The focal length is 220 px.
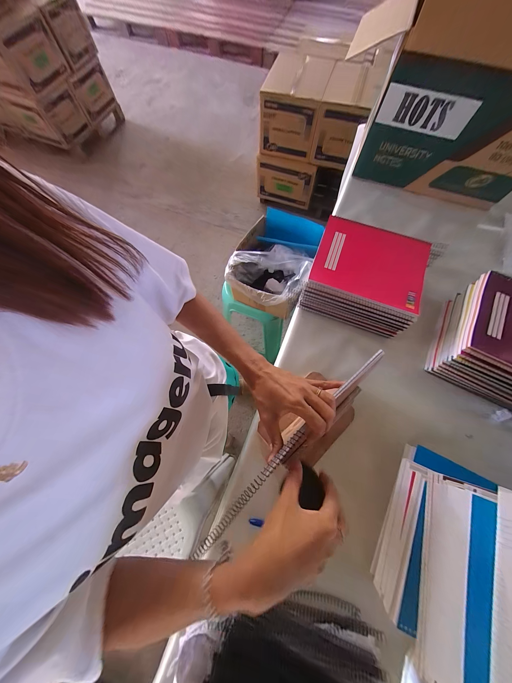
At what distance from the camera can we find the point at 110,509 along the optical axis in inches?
7.73

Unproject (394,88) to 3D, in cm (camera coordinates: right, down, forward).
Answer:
(30.3, -55.2, 47.5)

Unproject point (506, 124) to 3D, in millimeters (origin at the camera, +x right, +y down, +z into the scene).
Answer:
(542, -469, 470)

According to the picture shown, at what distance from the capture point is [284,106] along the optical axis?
3.306 feet

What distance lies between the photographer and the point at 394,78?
1.534ft

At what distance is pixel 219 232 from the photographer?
147.7cm

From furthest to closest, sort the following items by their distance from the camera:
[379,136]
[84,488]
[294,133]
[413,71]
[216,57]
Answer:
1. [216,57]
2. [294,133]
3. [379,136]
4. [413,71]
5. [84,488]

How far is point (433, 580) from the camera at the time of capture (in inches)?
11.33

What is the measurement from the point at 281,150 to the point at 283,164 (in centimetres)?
7.5

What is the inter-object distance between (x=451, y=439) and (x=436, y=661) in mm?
345

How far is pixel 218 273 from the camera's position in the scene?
4.718ft

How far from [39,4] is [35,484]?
2.347 meters

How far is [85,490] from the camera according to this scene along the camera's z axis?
17.9 centimetres

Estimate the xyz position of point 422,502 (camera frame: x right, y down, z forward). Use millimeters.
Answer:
(265, 255, 346)

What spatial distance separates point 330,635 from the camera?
0.377 meters

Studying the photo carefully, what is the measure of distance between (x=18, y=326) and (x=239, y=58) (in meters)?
2.730

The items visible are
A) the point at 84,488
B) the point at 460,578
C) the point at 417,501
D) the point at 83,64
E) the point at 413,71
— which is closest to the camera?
the point at 84,488

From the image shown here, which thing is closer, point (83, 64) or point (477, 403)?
point (477, 403)

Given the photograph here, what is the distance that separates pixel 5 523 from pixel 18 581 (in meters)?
0.048

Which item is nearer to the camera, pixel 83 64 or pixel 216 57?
pixel 83 64

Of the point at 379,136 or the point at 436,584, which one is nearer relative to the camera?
the point at 436,584

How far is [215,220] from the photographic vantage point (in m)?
1.602

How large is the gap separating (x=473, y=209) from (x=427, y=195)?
12.2cm
